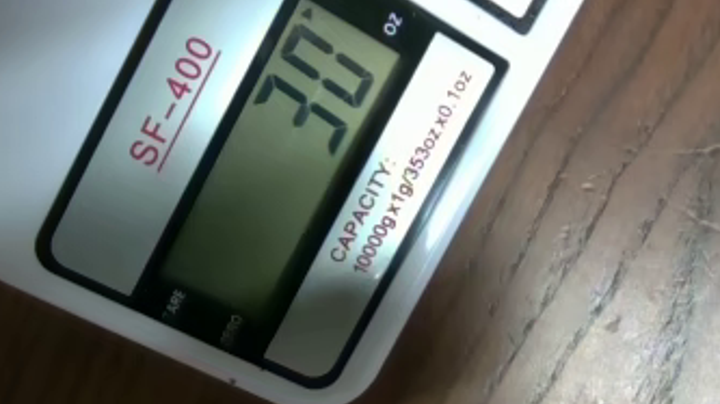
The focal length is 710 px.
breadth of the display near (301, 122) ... 1.9 cm
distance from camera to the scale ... 11.6 cm
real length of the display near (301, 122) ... 5.2 cm
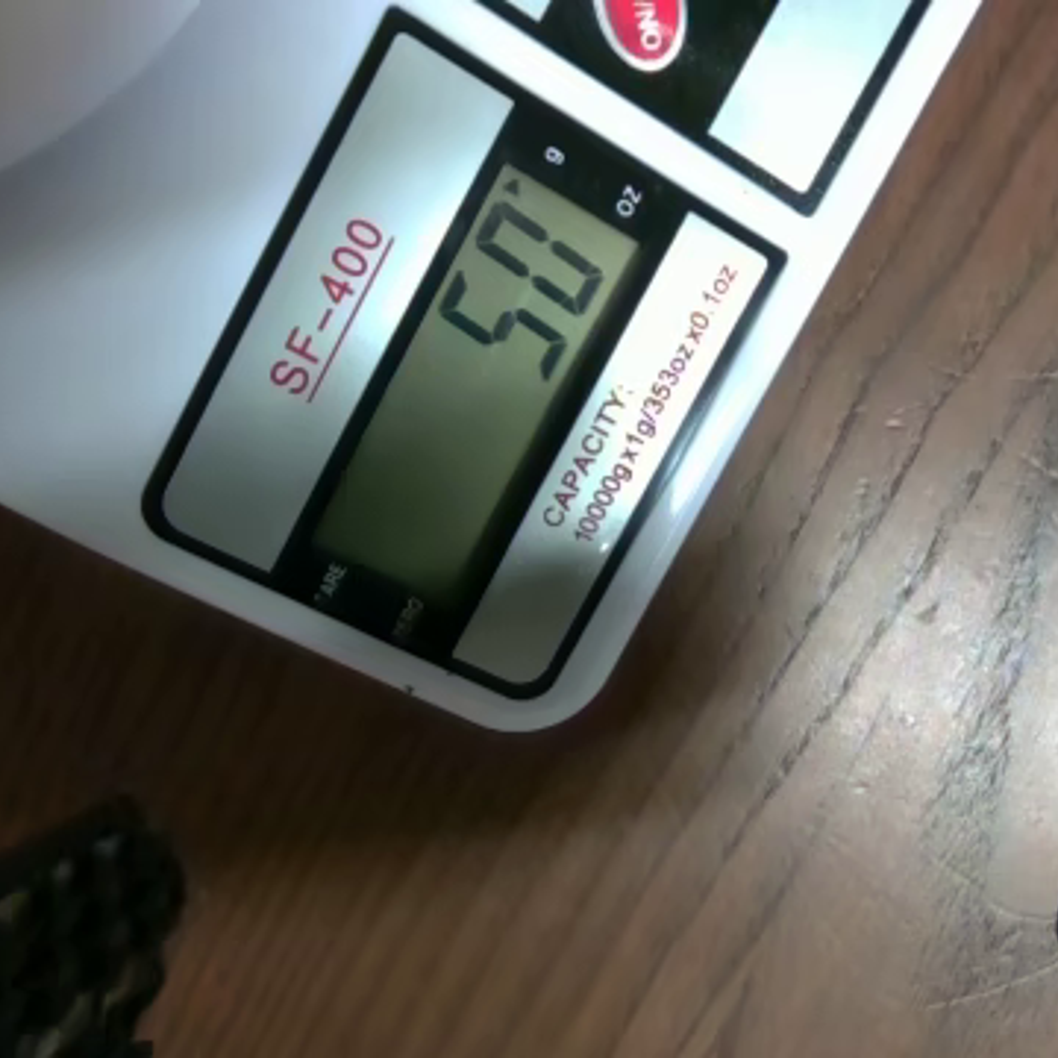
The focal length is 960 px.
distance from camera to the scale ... 11.7 cm
